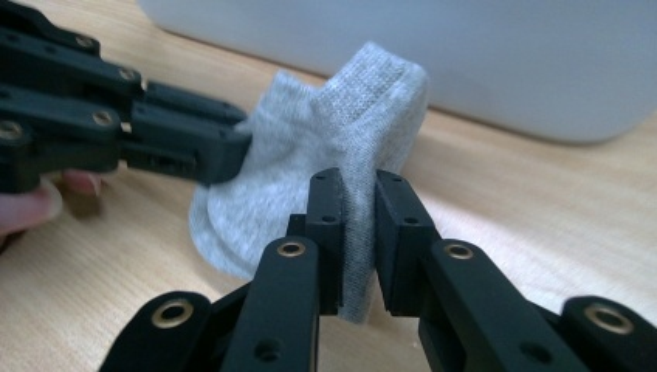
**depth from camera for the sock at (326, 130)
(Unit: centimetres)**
9.4 centimetres

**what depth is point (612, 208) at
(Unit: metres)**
0.123 metres

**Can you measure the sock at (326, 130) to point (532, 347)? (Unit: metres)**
0.068 metres

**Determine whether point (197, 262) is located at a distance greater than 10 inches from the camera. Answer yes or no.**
No

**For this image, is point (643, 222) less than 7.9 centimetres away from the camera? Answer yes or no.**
No

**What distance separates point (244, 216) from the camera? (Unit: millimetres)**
102 millimetres

